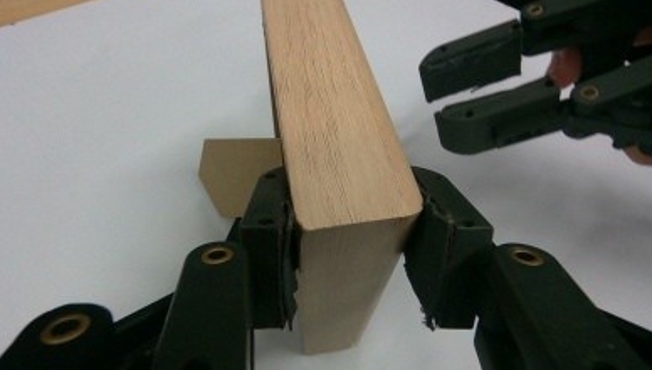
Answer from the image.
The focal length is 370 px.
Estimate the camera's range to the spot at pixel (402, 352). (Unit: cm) 17.7 cm, roughly.
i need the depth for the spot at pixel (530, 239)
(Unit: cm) The spot at pixel (530, 239) sits about 22.9 cm away.
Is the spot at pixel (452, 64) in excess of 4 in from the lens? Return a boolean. True
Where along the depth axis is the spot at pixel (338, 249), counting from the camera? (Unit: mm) 77 mm from the camera.
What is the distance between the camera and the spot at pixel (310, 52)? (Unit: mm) Estimated at 98 mm.
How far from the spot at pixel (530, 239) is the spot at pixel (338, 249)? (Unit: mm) Around 198 mm, point to point.
